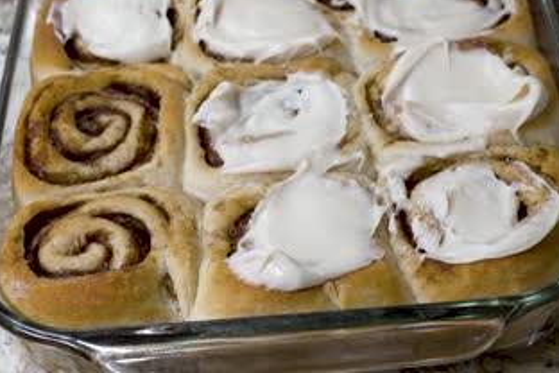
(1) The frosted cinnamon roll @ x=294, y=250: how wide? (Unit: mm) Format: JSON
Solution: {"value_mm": 69}
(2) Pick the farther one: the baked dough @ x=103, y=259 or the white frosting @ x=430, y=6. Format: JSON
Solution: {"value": "white frosting"}
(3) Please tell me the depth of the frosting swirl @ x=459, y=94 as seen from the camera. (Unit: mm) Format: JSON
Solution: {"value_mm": 681}
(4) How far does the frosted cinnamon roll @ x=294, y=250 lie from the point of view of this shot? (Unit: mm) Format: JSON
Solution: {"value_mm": 619}
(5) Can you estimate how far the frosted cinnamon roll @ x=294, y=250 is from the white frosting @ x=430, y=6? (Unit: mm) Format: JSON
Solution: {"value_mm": 161}
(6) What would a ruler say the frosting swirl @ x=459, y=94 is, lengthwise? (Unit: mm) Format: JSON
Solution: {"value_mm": 69}
